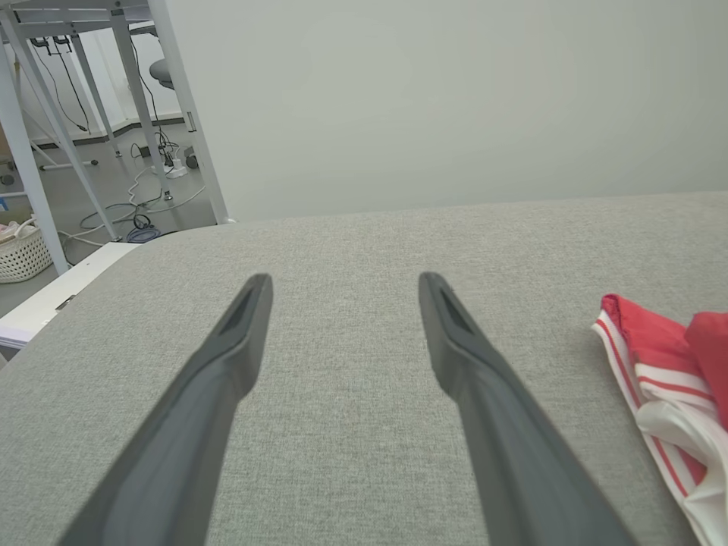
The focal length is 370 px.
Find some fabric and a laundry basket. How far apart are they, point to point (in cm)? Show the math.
Fabric: pixel (719, 486), depth: about 14.9 cm
Laundry basket: pixel (11, 260), depth: about 110.8 cm
Difference across the image: about 115.2 cm
Depth difference = 110.8 - 14.9 = 95.9 cm
Straight-line distance = sqrt(difference across the image^2 + depth difference^2) = sqrt(115.2^2 + 95.9^2) = 149.9 cm
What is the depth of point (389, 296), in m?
0.30
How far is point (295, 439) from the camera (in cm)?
21.3
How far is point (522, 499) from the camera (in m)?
0.05
